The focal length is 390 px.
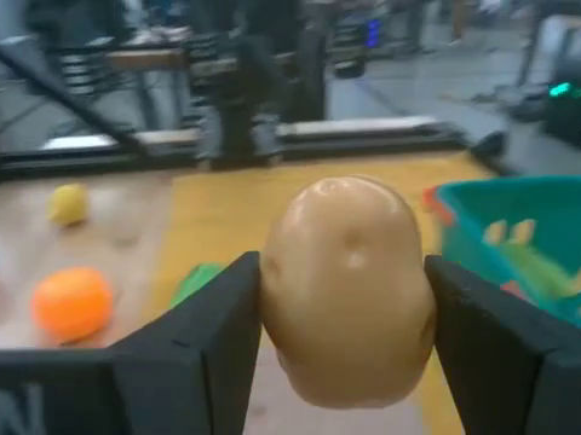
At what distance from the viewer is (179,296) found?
32.0 centimetres

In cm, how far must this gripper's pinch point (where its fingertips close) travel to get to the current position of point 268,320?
2.5

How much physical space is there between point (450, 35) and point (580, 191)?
487.9 cm

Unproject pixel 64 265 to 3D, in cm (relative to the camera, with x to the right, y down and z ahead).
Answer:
(-22.4, 4.8, 39.9)

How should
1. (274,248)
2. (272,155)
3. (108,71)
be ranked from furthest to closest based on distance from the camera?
(108,71) → (272,155) → (274,248)

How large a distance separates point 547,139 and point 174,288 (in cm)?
347.9

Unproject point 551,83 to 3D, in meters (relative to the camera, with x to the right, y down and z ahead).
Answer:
(2.072, -1.062, 3.022)

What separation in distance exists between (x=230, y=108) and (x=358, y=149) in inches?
8.12

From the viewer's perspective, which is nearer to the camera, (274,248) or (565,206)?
(274,248)

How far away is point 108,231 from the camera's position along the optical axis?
45.4cm

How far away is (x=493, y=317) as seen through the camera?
7.1 cm

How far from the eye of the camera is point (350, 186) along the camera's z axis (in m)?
0.10

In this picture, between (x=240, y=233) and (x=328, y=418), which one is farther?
(x=240, y=233)

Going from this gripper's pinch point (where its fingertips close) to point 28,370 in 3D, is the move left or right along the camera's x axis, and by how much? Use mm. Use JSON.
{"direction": "left", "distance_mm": 38}

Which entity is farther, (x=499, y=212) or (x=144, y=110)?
(x=144, y=110)

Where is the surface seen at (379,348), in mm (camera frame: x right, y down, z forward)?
(20, 29, 88)

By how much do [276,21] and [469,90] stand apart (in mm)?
4000

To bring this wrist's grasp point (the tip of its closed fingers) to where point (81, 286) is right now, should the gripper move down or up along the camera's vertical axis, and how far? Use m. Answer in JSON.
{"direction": "down", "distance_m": 0.036}

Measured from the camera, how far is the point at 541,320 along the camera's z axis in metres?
0.07

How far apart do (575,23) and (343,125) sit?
3473 millimetres

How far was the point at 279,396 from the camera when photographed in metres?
0.26

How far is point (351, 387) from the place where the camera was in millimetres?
91

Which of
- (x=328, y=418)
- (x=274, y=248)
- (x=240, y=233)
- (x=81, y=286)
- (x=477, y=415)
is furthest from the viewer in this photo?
(x=240, y=233)

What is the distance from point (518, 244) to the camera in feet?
1.11

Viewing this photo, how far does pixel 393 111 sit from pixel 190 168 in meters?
3.23

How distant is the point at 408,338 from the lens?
0.290ft

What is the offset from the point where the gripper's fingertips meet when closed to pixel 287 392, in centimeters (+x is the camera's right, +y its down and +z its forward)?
(-1.6, 10.1, 15.9)
